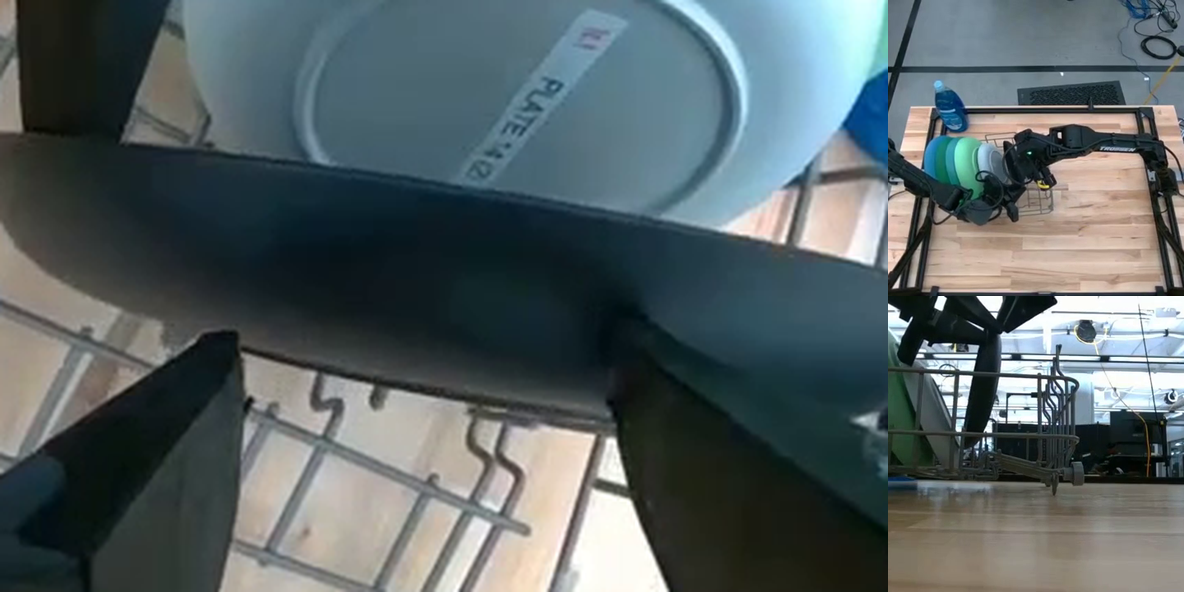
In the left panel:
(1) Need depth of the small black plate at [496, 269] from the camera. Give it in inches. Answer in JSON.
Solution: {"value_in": 4.1}
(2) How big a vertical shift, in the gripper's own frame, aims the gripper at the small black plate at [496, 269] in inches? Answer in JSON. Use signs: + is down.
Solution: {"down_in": -0.5}
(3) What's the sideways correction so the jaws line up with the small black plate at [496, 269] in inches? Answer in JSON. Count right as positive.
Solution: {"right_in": 0.3}
